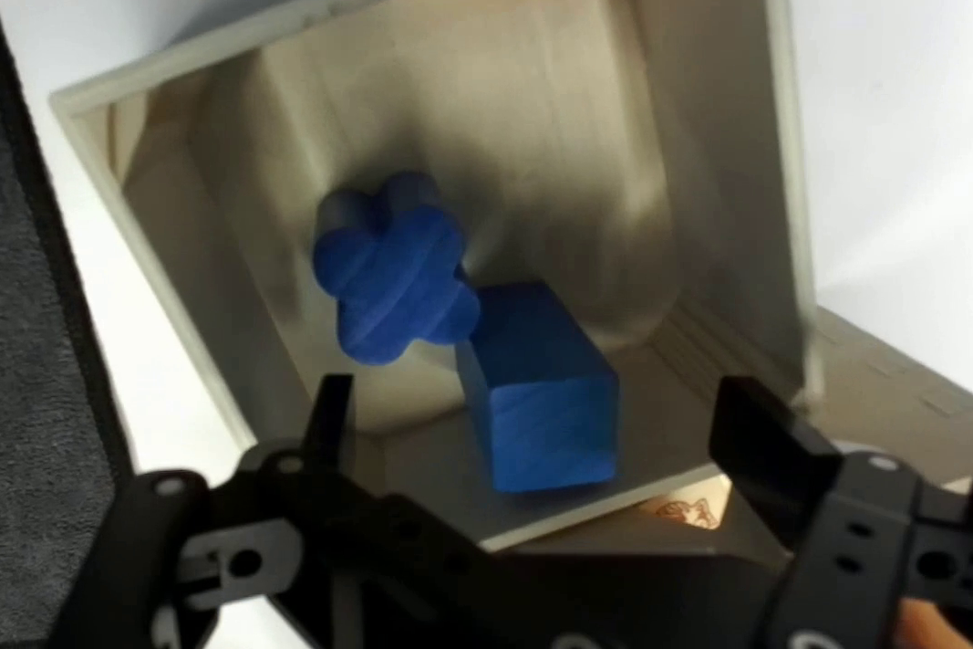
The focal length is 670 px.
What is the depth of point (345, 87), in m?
0.176
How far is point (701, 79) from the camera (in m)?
0.152
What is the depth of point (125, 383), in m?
0.209
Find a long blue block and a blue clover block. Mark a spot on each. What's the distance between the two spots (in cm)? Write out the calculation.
Long blue block: at (539, 378), depth ≈ 15.4 cm
Blue clover block: at (388, 245), depth ≈ 15.3 cm
Gap in the image plane ≈ 4.6 cm
Depth gap = 15.4 - 15.3 = 0.1 cm
Distance = √(gap in the image plane² + depth gap²) = √(4.6² + 0.1²) = 4.6 cm
